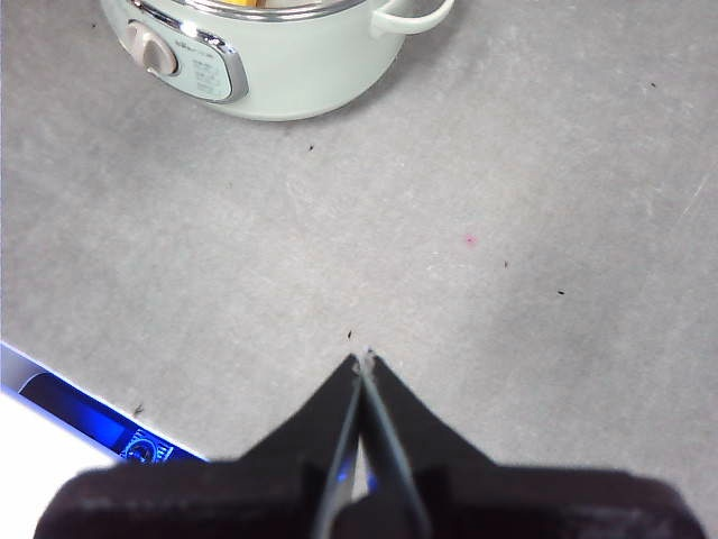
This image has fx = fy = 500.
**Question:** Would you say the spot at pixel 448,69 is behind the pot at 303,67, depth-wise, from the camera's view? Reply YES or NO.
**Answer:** YES

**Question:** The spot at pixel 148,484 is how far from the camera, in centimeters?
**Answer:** approximately 5.4 centimeters

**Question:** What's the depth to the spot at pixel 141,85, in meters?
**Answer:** approximately 0.433 meters

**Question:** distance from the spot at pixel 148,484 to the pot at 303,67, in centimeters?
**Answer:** approximately 34.6 centimeters

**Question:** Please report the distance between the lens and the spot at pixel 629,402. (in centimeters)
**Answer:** approximately 42.3 centimeters

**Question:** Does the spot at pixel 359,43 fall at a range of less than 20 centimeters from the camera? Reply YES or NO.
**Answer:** NO

